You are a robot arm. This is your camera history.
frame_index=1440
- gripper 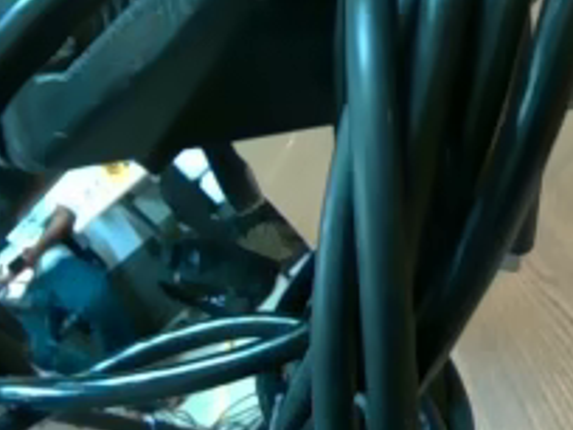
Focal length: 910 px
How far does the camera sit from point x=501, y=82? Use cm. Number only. 8.8
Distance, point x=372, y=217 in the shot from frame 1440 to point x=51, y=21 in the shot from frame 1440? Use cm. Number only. 3.7
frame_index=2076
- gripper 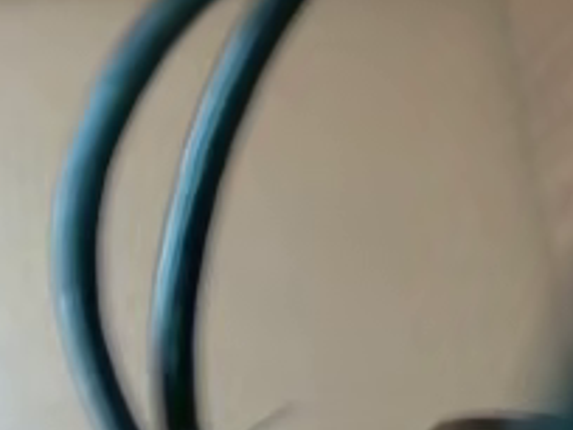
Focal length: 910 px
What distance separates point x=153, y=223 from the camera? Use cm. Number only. 99.0
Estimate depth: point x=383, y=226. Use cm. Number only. 97.9
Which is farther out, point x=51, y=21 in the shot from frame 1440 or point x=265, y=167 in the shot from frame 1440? point x=265, y=167 in the shot from frame 1440
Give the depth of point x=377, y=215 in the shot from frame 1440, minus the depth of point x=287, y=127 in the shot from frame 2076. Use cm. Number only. -91.1
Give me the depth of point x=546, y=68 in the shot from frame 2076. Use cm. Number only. 89.7
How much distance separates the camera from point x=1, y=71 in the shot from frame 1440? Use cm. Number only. 9.2
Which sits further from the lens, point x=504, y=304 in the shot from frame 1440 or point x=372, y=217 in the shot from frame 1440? point x=504, y=304 in the shot from frame 1440
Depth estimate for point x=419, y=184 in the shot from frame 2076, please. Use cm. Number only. 98.7
